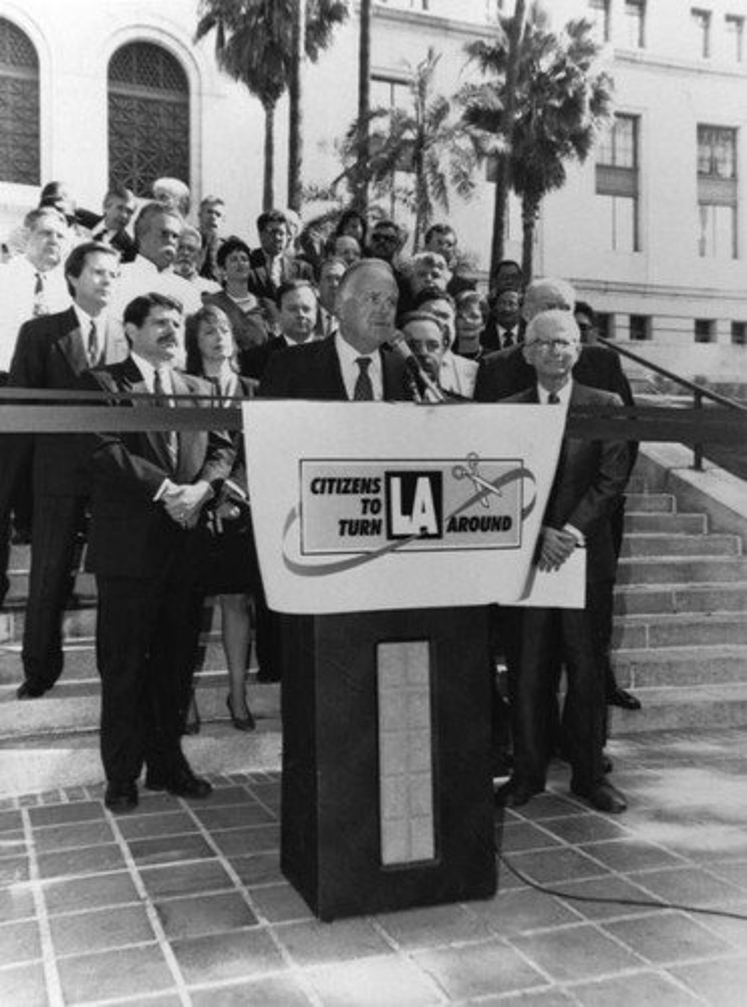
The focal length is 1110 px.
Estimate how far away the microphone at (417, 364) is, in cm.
339.6
